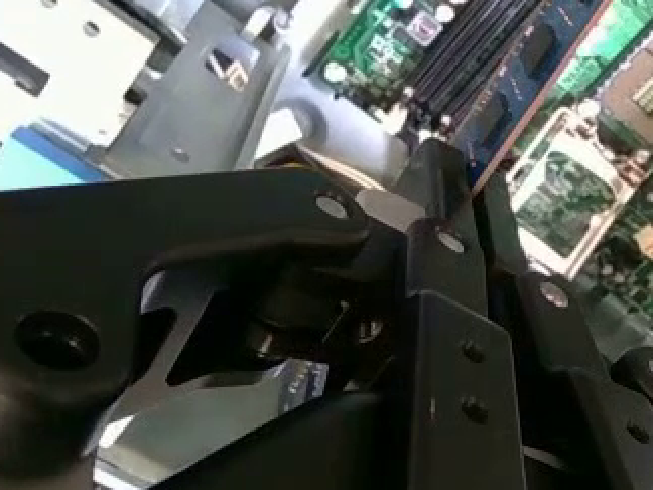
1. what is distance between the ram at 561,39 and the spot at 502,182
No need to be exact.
approximately 3 cm
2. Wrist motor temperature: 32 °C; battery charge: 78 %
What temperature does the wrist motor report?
The wrist motor reports 32 °C.
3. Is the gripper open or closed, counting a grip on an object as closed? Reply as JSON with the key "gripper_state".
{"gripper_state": "closed"}
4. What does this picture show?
A black robotic gripper is seen close up in front of the inside of a computer, with green circuit boards, metal casing and a blue memory stick in view.
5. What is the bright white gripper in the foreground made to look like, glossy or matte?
The gripper in the foreground is black, not white.
